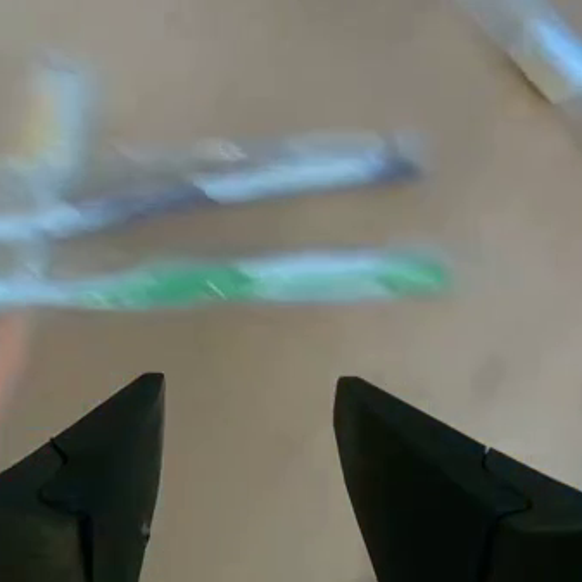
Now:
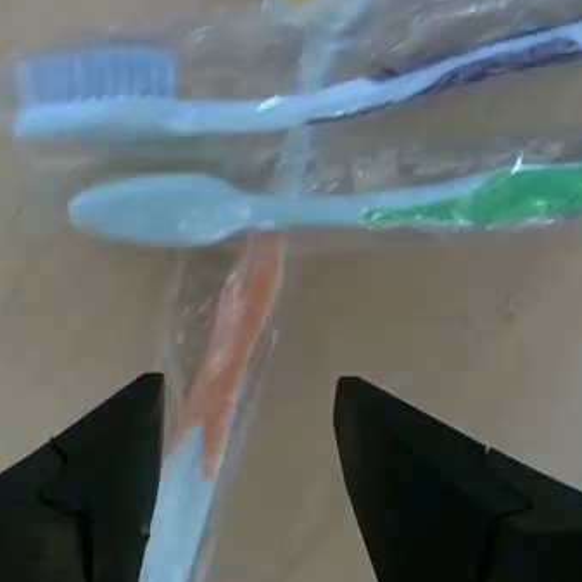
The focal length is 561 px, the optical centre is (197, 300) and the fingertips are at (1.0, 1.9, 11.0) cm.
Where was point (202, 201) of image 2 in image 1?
out of view
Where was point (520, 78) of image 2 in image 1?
[182, 216]
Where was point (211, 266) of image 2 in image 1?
out of view
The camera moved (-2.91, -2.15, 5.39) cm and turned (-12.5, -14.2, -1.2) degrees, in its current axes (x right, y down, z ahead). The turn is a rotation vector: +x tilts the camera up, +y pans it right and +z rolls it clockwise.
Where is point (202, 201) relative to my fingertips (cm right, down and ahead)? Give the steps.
Same point in image 1: out of view, so can't triangulate
Depth ≈ 11.6 cm
Right of the camera = (x - centre x) * depth / focal length = (202 - 197) * 11.6 / 561 = 0.1 cm
Down from the camera = (y - centre y) * depth / focal length = (201 - 300) * 11.6 / 561 = -2.0 cm
Offset = (right, down, depth) - fingertips = (0.1, -2.0, 11.6) - (1.0, 1.9, 11.0) = (-0.9, -3.9, 0.6) cm
Would the fingertips close on that exact spot? no
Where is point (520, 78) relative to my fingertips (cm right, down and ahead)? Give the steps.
Same point in image 1: (182, 216)
Lens distortion: small
With the camera's turn undone = (182, 216) rotated by (12.5, 14.2, 1.2) degrees = (330, 81)
Shift in x = 330 - 520 = -190 px
Pixels from centre = 330 - 197 = 133 px
Depth = (focal length * move right - pixels from centre * move ahead) / shift = (561 * (-2.91) - 133 * 5.39) / (-190) = (-1632.51 - 716.87) / (-190) = -2349.38 / (-190) = 12.4 cm
Right of the camera = (x - centre x) * depth / focal length = (520 - 197) * 12.4 / 561 = 7.1 cm
Down from the camera = (y - centre y) * depth / focal length = (78 - 300) * 12.4 / 561 = -4.9 cm
Offset = (right, down, depth) - fingertips = (7.1, -4.9, 12.4) - (1.0, 1.9, 11.0) = (6.1, -6.8, 1.4) cm
Would the fingertips close on that exact spot? no
